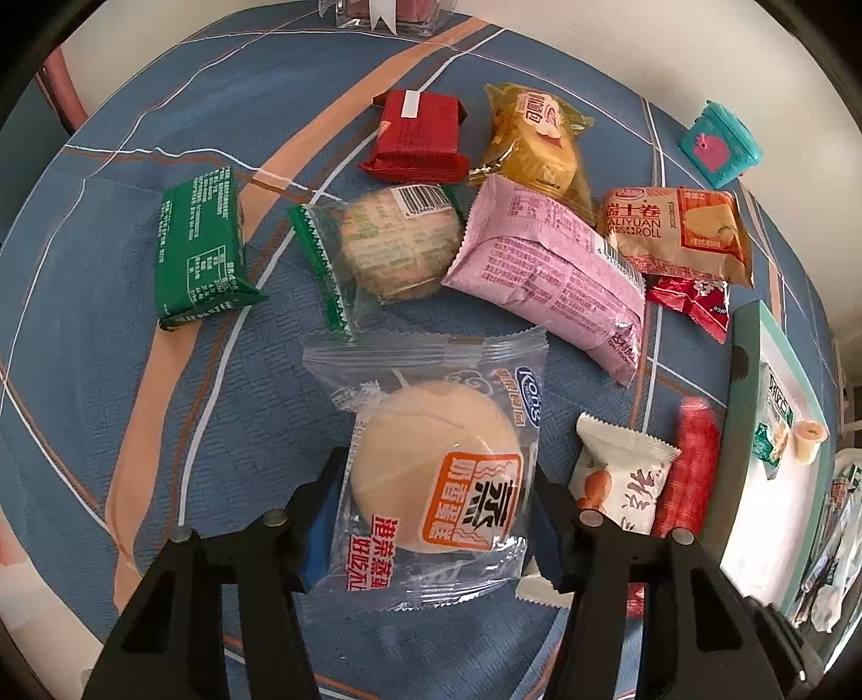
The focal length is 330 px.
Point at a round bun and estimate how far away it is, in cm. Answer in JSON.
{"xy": [426, 421], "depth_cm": 8.2}
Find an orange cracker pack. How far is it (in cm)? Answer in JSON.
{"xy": [680, 232], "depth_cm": 11.3}
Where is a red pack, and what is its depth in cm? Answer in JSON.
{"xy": [417, 134], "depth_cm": 13.1}
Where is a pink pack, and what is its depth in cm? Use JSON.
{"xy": [528, 256], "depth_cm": 10.4}
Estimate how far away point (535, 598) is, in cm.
10.7
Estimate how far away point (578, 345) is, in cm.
13.0
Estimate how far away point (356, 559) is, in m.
0.074
